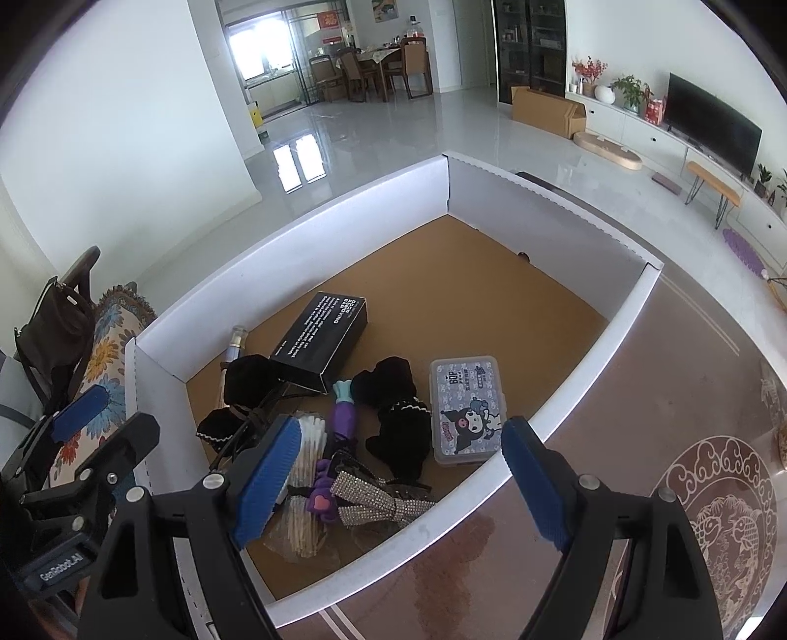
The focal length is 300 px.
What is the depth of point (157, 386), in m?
0.264
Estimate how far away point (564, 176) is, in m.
1.544
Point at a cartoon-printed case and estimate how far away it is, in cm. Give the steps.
Position in the image: (468, 400)
Edges: (431, 412), (505, 408)
Size in the image = √((505 - 431)² + (412 - 408)²) = 74 px
Physical size ≈ 6.4 cm
Depth = focal length × physical size / size in the image = 300 × 6.4 / 74 = 25.9 cm
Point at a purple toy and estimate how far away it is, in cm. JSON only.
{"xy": [320, 503], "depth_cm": 20.8}
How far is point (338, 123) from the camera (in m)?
2.729
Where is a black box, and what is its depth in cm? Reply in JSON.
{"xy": [310, 356], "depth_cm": 27.5}
